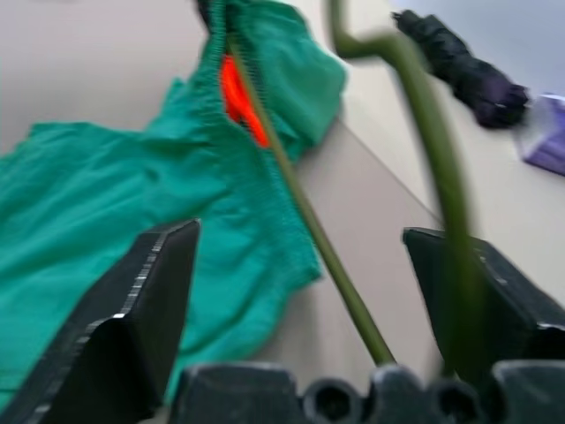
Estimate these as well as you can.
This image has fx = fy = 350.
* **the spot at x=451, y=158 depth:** 7.2 centimetres
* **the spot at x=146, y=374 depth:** 6.3 centimetres
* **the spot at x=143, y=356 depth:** 6.1 centimetres
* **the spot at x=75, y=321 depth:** 5.7 centimetres
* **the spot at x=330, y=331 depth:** 25.0 centimetres
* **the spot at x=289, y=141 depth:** 34.4 centimetres
